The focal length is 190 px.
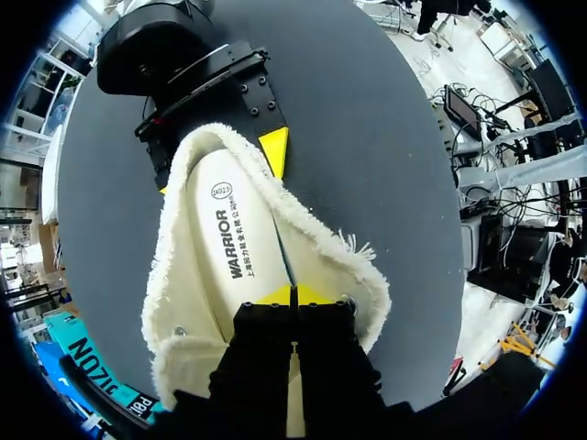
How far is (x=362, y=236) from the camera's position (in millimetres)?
154

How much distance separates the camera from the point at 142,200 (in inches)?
6.24

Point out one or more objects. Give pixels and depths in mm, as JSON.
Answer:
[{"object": "insole", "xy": [234, 247], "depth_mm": 121}]

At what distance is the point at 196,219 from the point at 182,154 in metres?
0.045

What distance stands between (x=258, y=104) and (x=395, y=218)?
14.2 cm

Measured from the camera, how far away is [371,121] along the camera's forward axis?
0.501 feet

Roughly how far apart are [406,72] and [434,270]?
0.222m

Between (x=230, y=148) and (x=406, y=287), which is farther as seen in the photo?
(x=406, y=287)

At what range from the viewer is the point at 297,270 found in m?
0.106

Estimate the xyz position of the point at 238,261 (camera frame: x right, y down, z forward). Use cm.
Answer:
(-3.7, 3.0, 12.0)

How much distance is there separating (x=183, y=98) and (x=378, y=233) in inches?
7.84

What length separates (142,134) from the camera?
123 mm

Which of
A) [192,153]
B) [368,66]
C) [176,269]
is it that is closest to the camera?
[176,269]

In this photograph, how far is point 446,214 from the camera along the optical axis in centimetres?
15.2

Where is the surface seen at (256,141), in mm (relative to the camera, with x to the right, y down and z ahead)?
(-33, -62, 152)

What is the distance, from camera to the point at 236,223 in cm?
12.0

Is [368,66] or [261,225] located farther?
[368,66]

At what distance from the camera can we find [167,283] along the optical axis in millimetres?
78
